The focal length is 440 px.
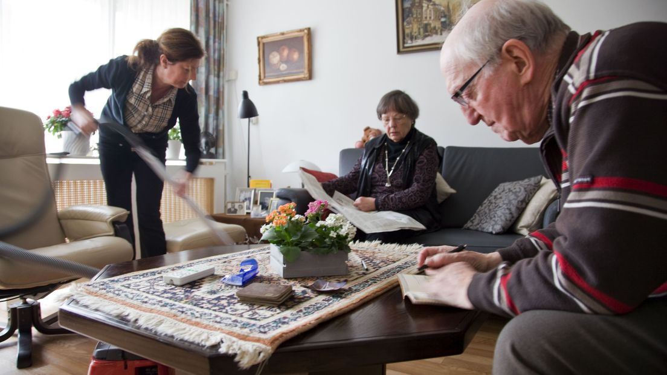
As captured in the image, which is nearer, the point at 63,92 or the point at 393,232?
the point at 393,232

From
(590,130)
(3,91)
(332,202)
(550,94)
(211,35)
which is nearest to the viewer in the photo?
(590,130)

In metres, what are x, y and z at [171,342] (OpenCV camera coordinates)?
(-0.24, 0.23, 0.66)

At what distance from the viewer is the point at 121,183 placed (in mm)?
2084

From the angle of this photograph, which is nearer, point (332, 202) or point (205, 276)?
point (205, 276)

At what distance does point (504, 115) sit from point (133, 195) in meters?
2.70

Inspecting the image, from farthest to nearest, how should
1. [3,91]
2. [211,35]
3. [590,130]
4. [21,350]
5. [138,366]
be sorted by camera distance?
1. [211,35]
2. [3,91]
3. [21,350]
4. [138,366]
5. [590,130]

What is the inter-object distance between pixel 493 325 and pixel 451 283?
4.64 feet

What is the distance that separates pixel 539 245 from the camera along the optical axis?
93 centimetres

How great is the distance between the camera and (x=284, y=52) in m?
3.63

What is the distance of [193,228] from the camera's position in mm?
2432

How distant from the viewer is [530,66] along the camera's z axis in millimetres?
738

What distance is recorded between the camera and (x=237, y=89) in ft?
12.8

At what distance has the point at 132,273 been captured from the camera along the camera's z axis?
1.10 metres

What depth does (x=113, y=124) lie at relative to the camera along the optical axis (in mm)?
1945

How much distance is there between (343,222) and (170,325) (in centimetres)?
51

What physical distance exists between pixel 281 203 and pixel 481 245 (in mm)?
1030

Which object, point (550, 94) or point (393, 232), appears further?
point (393, 232)

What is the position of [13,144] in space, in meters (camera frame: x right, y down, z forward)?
(-1.43, -0.19, 1.96)

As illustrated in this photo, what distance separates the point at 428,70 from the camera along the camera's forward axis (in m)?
3.08

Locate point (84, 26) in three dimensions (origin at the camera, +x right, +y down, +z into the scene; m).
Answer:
(-1.66, -1.08, 2.93)

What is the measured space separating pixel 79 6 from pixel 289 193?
77.8 inches

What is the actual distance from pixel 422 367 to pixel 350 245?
513 mm
